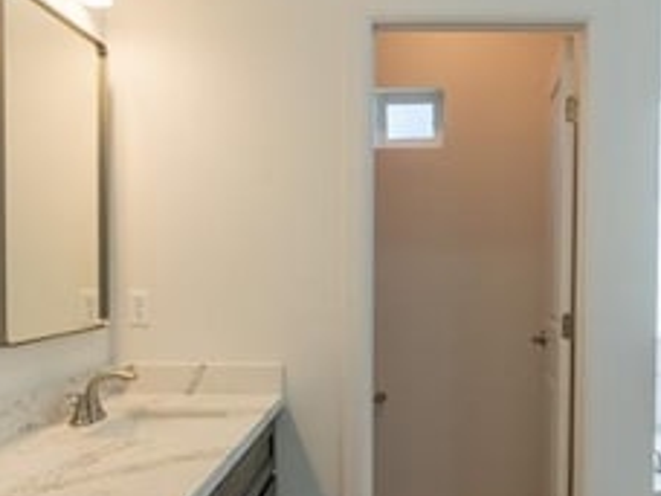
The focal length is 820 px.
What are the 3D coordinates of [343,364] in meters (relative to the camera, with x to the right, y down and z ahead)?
(0.05, 0.40, 2.75)

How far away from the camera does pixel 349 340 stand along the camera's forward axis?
9.01 feet

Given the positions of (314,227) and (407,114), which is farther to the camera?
(407,114)

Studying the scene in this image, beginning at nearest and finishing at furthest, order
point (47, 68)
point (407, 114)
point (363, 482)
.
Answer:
1. point (47, 68)
2. point (363, 482)
3. point (407, 114)

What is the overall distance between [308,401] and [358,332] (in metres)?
0.29

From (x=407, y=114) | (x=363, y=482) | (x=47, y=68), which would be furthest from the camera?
(x=407, y=114)

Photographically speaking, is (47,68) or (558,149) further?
(558,149)

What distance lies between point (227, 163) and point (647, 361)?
154 centimetres

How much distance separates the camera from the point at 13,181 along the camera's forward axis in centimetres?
210

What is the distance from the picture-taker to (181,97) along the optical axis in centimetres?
280

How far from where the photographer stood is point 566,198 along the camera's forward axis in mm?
2853

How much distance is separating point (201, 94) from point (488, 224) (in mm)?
1678

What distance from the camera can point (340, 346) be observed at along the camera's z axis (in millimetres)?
2754

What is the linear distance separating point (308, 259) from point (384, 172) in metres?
1.30

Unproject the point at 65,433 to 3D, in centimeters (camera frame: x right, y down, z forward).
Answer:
(-68, 49, 217)

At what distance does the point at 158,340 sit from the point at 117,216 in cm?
44

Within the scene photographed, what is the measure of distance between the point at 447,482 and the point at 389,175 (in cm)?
152

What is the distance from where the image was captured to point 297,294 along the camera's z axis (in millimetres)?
2772

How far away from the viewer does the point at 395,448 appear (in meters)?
3.95

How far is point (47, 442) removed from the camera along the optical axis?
207cm

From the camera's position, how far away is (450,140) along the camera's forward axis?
12.9 ft

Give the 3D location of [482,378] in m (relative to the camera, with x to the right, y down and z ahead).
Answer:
(0.75, 0.64, 3.91)
